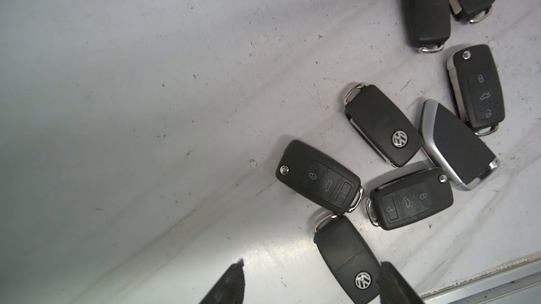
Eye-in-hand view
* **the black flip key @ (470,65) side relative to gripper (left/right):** right
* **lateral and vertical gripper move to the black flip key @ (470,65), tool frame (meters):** 0.13 right, 0.07 up
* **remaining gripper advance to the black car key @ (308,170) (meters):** 0.07
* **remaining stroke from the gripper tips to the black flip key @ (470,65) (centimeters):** 11
